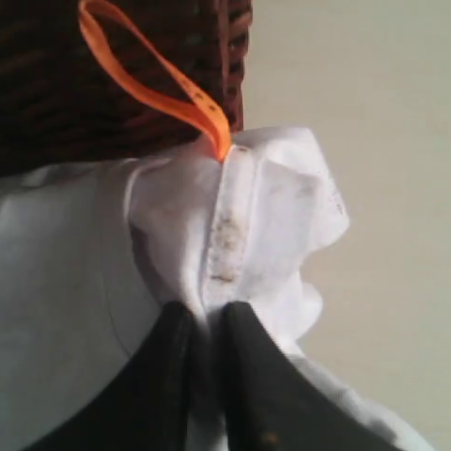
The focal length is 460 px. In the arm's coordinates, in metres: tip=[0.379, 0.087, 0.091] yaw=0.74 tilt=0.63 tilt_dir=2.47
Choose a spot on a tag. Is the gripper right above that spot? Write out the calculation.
Tag: at (156, 76)
Spot straight below the gripper: (227, 330)
Gap right in the picture ≈ -0.023 m
Gap up in the picture ≈ 0.093 m
Picture right, in the arm's axes = (cos(yaw), sin(yaw)) = (cos(0.74), sin(0.74)) = (0.738, 0.674)
Picture up, in the arm's axes = (-sin(yaw), cos(yaw)) = (-0.674, 0.738)
Move = gap right * picture right + gap up * picture up = -0.023 * (0.738, 0.674) + 0.093 * (-0.674, 0.738) = (-0.080, 0.053) m
New position = tip + move = (0.379, 0.087) + (-0.080, 0.053) = (0.299, 0.140) m
Length of the move = sqrt((-0.080)^2 + 0.053^2) = 0.096 m
Lined up (within 0.02 m)? 0.096 >= 0.02, so no
